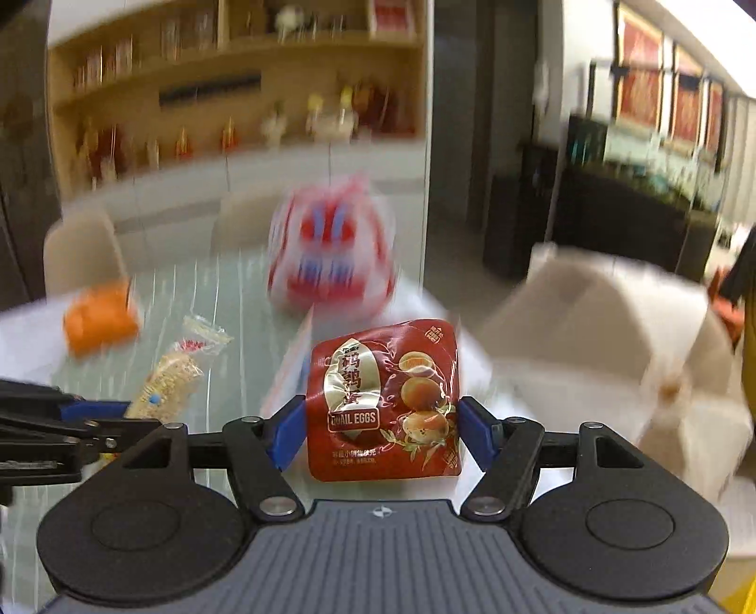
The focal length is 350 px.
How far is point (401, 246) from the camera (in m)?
1.599
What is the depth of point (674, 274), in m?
1.323
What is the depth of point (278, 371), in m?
0.465
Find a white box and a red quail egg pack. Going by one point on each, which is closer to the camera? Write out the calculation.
White box: pixel (614, 307), depth: about 45.7 cm
Red quail egg pack: pixel (384, 399), depth: about 12.8 cm
Depths: 12.8 < 45.7
Closer: red quail egg pack
